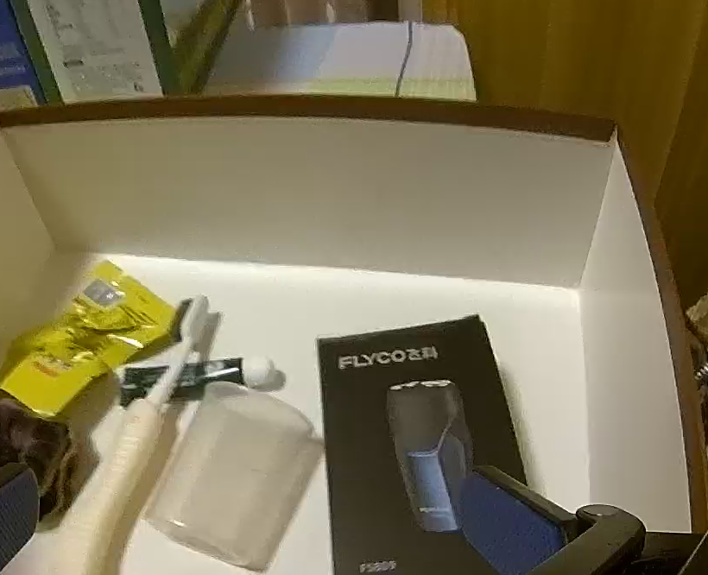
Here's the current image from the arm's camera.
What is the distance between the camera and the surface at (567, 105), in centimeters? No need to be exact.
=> 65 cm
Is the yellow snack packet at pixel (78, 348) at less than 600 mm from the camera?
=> yep
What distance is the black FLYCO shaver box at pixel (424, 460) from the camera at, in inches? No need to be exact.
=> 10 in
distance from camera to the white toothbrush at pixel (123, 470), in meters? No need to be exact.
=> 0.28 m
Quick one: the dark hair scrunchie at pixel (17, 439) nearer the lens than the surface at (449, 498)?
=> nope
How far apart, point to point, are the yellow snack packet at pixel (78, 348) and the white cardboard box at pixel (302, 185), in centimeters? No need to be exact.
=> 15 cm
